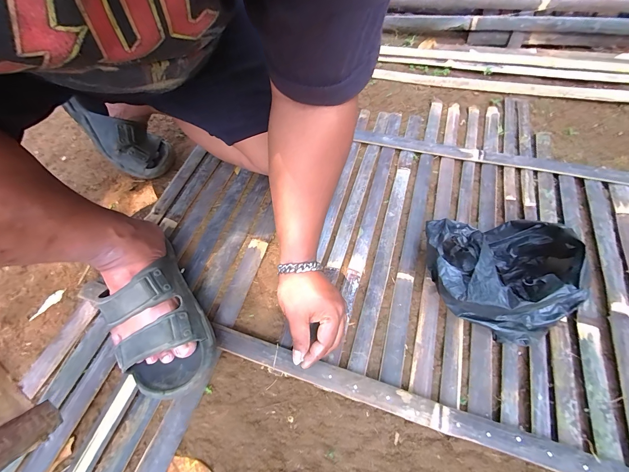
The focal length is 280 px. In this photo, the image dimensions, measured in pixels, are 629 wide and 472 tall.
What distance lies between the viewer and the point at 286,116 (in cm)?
29.8

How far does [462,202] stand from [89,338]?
2.164 feet

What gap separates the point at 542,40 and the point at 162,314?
42.72 inches

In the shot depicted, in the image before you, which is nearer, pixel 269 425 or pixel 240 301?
pixel 269 425

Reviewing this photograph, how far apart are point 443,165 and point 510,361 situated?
1.195 ft

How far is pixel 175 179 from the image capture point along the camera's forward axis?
583 millimetres

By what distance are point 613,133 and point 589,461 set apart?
0.628 meters

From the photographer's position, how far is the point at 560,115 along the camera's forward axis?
629mm

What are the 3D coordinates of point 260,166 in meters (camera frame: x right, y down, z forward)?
(-0.094, -0.121, 0.491)

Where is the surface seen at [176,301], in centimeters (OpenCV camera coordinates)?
(-19.1, 9.0, 39.0)

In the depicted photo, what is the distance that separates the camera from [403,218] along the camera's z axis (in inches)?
20.54

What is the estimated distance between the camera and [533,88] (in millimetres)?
666

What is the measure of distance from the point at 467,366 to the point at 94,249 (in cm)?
50.7

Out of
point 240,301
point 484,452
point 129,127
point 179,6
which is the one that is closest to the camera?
point 179,6

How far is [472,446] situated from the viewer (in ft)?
1.120

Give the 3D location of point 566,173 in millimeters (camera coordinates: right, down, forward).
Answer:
(464, -115, 520)

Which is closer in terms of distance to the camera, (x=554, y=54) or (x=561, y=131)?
(x=561, y=131)

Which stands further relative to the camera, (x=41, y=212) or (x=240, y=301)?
(x=240, y=301)

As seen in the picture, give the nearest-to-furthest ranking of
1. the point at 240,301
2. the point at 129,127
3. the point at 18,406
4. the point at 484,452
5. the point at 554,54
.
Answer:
the point at 18,406 < the point at 484,452 < the point at 240,301 < the point at 129,127 < the point at 554,54

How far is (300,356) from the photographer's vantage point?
13.91 inches

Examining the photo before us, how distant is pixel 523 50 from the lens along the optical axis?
0.759 metres

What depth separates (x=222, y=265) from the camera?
482 millimetres

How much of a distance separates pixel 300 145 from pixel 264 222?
250 millimetres
